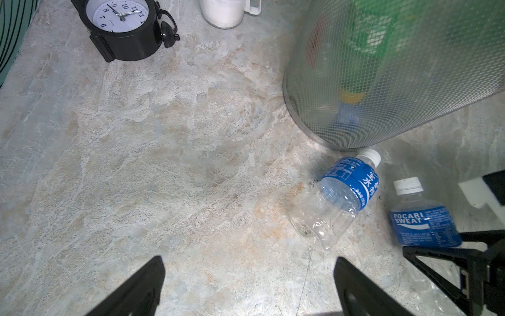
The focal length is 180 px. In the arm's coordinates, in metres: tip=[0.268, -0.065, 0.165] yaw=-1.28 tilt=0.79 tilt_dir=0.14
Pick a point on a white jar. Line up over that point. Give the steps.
White jar: pixel (223, 12)
Where the gripper would land: (230, 240)
Error right in the image ≈ -0.021 m
Error up in the image ≈ 0.353 m
Image right, in the arm's axes = (cos(yaw), sin(yaw)) = (cos(-1.28), sin(-1.28)) = (0.287, -0.958)
Image up, in the arm's axes = (-sin(yaw), cos(yaw)) = (0.958, 0.287)
Move = error right * image right + error up * image up = -0.021 * (0.287, -0.958) + 0.353 * (0.958, 0.287) = (0.332, 0.121) m
Target = tip + move = (0.268, -0.065) + (0.332, 0.121) = (0.600, 0.056) m
Length of the move = sqrt(0.332^2 + 0.121^2) = 0.353 m
Already lined up (within 0.02 m)? 0.353 >= 0.02, so no
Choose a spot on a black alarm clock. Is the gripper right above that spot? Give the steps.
Black alarm clock: pixel (127, 33)
Where the gripper would land: (230, 240)
Error right in the image ≈ -0.160 m
Error up in the image ≈ 0.271 m
Image right, in the arm's axes = (cos(yaw), sin(yaw)) = (cos(-1.28), sin(-1.28)) = (0.287, -0.958)
Image up, in the arm's axes = (-sin(yaw), cos(yaw)) = (0.958, 0.287)
Move = error right * image right + error up * image up = -0.160 * (0.287, -0.958) + 0.271 * (0.958, 0.287) = (0.214, 0.231) m
Target = tip + move = (0.268, -0.065) + (0.214, 0.231) = (0.482, 0.166) m
Length of the move = sqrt(0.214^2 + 0.231^2) = 0.315 m
Lined up (within 0.02 m)? 0.315 >= 0.02, so no
